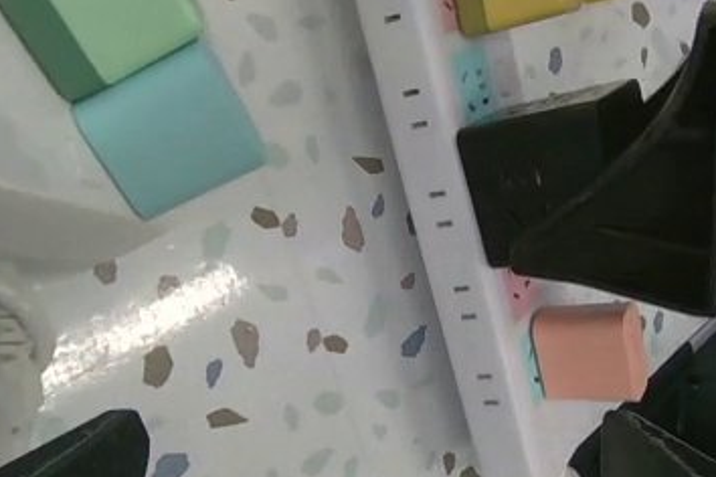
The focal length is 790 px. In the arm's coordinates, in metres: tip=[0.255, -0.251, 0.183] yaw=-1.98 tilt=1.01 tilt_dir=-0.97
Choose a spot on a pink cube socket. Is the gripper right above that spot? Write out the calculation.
Pink cube socket: at (591, 350)
Spot straight below the gripper: (69, 346)
Error right in the image ≈ 0.193 m
Error up in the image ≈ -0.008 m
Image right, in the arm's axes = (cos(yaw), sin(yaw)) = (cos(-1.98), sin(-1.98)) = (-0.398, -0.917)
Image up, in the arm's axes = (-sin(yaw), cos(yaw)) = (0.917, -0.398)
Move = error right × image right + error up × image up = 0.193 × (-0.398, -0.917) + (-0.008) × (0.917, -0.398) = (-0.084, -0.174) m
Goal = tip + move = (0.255, -0.251) + (-0.084, -0.174) = (0.171, -0.425) m
Length of the move = √((-0.084)² + (-0.174)²) = 0.193 m
Lined up (within 0.02 m)? 0.193 ≥ 0.02, so no
